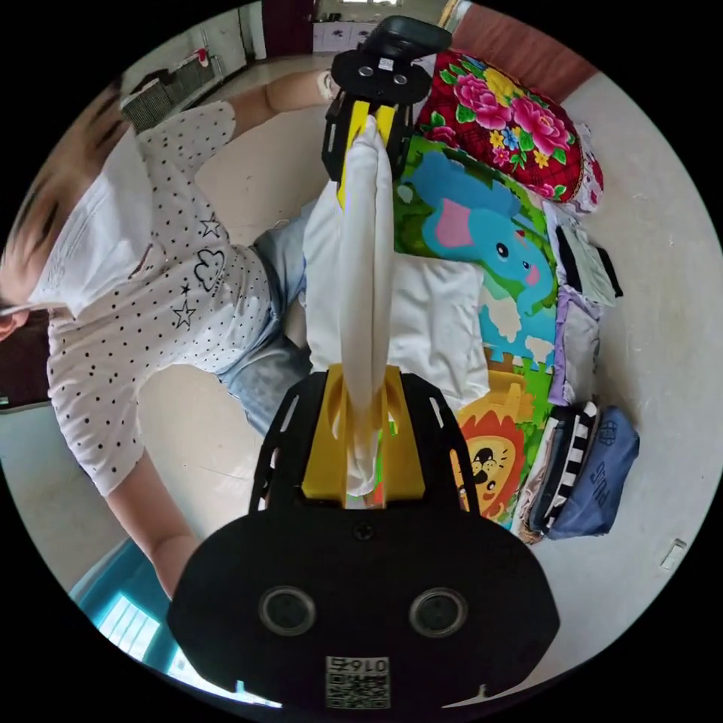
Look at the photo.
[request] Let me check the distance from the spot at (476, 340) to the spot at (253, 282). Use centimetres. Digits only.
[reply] 66.7
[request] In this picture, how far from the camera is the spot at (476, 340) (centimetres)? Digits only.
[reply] 49.5
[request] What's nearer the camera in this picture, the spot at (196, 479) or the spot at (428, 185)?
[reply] spot at (428, 185)
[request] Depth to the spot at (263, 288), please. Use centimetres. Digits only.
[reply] 62.4
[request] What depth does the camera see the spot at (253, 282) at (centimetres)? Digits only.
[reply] 57.7
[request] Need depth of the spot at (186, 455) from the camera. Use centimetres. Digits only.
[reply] 116.9
